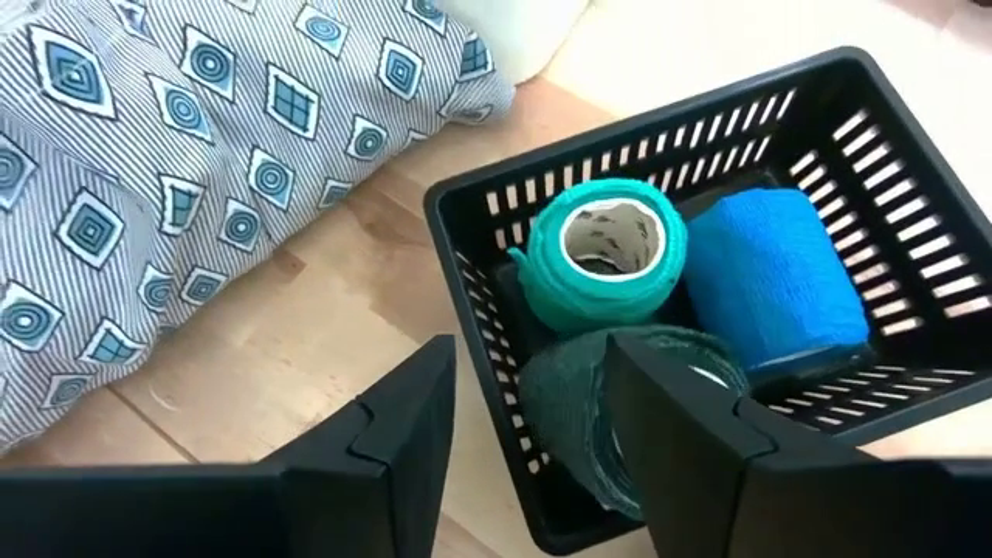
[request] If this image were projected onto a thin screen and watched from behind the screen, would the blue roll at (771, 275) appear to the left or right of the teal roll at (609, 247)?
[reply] left
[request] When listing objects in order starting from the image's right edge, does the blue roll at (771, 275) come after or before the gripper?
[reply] before
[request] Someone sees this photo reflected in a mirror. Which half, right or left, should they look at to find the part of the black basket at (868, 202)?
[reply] left
